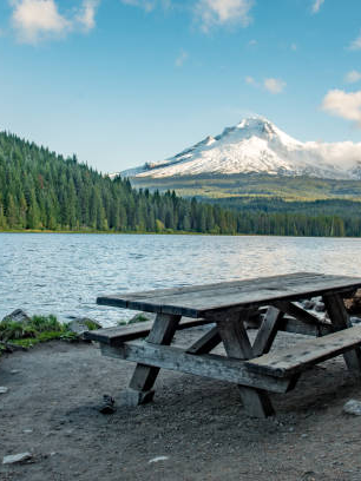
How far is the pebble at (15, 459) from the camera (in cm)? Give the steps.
Edge pixels: (2, 461), (33, 455)
Real span ≈ 33.8 cm
Span in the image = sqrt((33 - 2)^2 + (461 - 455)^2) = 32 px
Focal length ≈ 480 px
Distance = focal length * real span / span in the image = 480 * 33.8 / 32 = 507.0 cm
